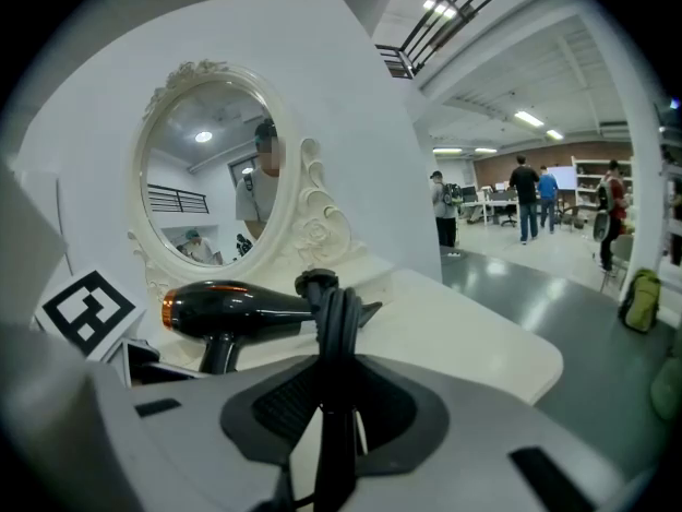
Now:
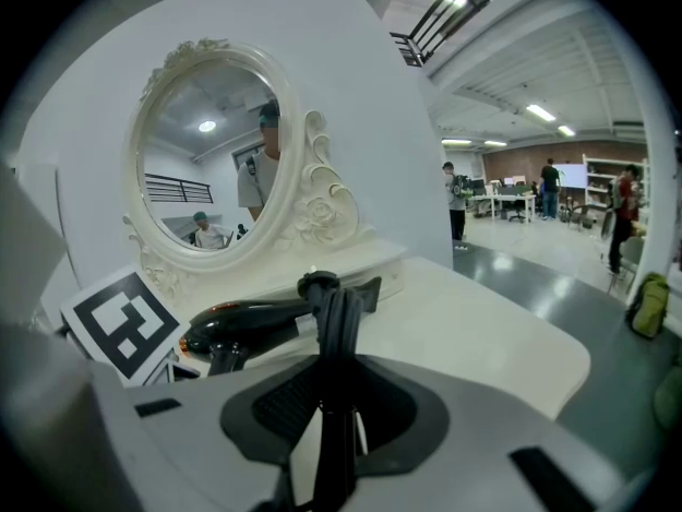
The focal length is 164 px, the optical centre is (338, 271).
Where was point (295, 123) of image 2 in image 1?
[291, 148]
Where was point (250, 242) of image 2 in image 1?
[252, 260]
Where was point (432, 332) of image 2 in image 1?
[417, 340]
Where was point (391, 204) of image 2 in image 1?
[381, 222]
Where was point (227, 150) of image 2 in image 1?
[223, 160]
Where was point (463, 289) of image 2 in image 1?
[450, 301]
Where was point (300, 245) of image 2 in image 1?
[298, 262]
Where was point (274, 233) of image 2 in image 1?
[274, 251]
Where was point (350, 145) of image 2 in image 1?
[343, 169]
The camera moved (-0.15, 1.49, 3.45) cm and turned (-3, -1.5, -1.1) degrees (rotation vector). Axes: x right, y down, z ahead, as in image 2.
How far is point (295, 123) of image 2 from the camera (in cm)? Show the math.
In image 1: (291, 148)
Lens distortion: too large to triangulate
Estimated depth ≈ 27.7 cm
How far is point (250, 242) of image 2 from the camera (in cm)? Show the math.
In image 1: (252, 260)
Lens distortion: too large to triangulate
Estimated depth ≈ 34.3 cm
